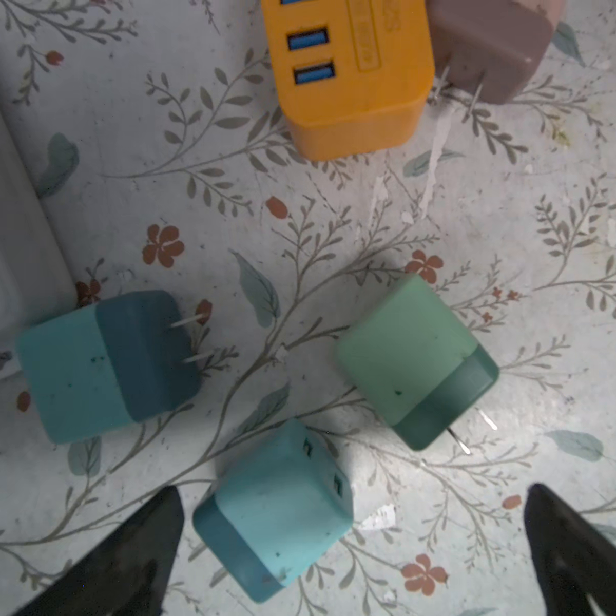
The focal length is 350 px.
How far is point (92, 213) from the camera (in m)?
0.14
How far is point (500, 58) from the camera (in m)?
0.11
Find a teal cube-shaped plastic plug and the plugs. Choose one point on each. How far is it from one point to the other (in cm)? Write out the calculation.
Teal cube-shaped plastic plug: pixel (272, 512), depth ≈ 11.6 cm
Plugs: pixel (415, 357), depth ≈ 11.6 cm
Offset across the image ≈ 6.8 cm
Depth offset = 11.6 - 11.6 = 0.0 cm
Total distance = sqrt(offset across the image^2 + depth offset^2) = sqrt(6.8^2 + 0.0^2) = 6.8 cm
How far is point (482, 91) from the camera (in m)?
0.13
